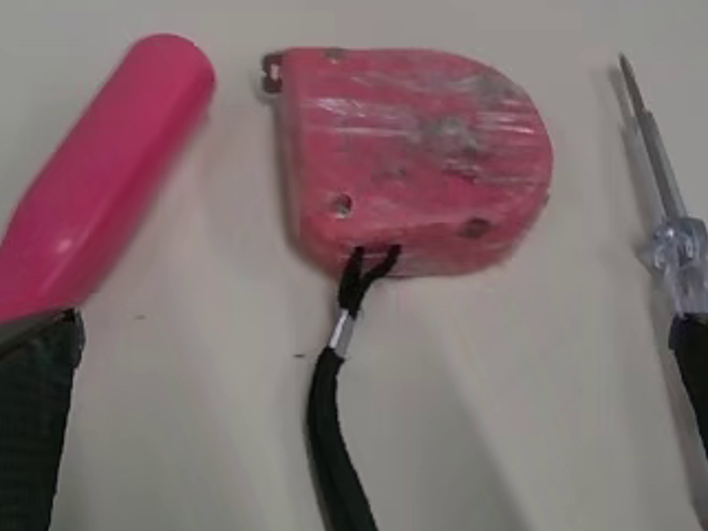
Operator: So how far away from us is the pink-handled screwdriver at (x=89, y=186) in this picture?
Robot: 0.161 meters.
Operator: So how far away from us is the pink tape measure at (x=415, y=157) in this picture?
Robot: 0.180 meters.
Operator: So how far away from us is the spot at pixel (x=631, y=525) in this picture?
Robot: 0.144 meters.
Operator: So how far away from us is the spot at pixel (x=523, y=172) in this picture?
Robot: 0.182 meters.
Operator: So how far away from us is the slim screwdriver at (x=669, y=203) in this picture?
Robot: 0.191 meters.
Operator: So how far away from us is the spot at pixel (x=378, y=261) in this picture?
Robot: 0.174 meters.
